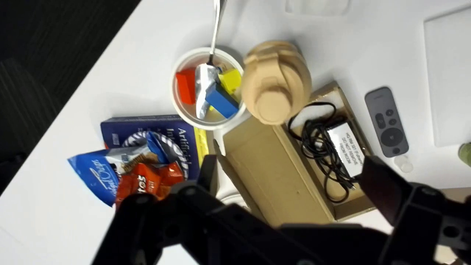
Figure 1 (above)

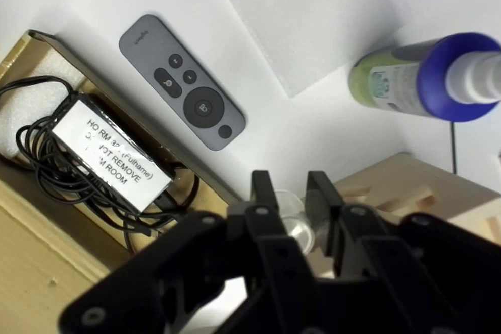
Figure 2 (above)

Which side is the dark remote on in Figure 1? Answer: right
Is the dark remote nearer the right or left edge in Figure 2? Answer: left
